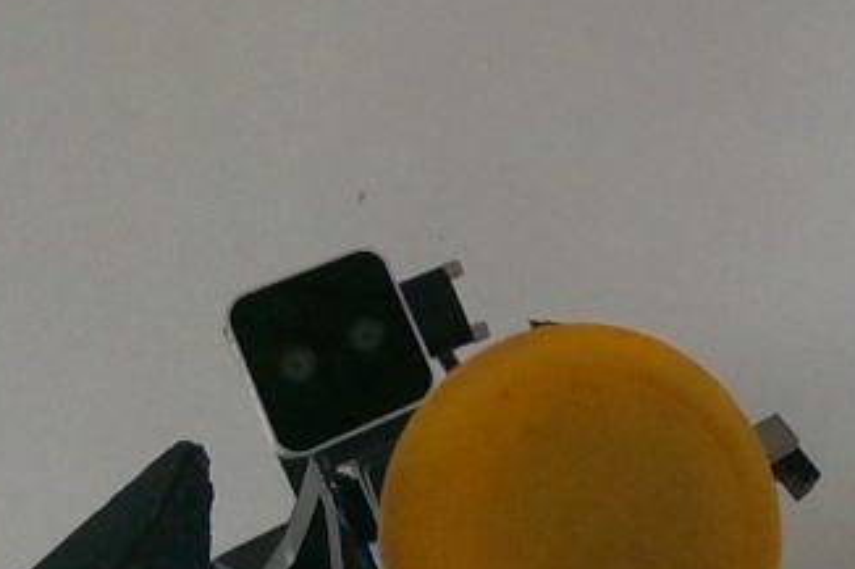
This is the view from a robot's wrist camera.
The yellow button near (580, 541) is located 1 centimetre from the end effector's fingertips.
